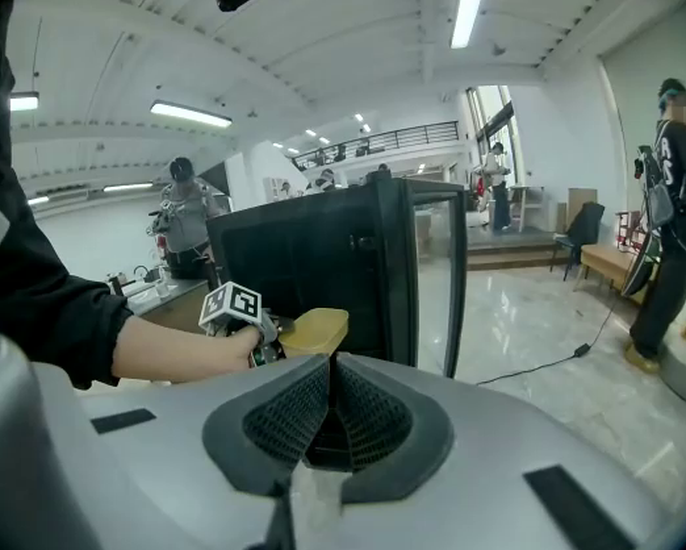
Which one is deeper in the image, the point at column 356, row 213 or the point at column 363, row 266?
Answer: the point at column 363, row 266
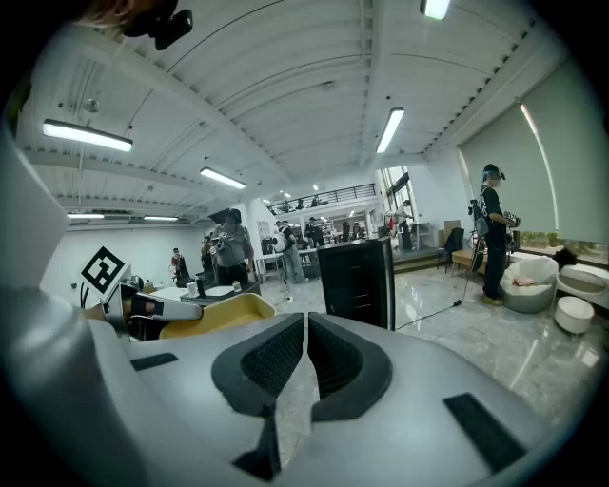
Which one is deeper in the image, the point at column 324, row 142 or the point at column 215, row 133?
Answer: the point at column 324, row 142
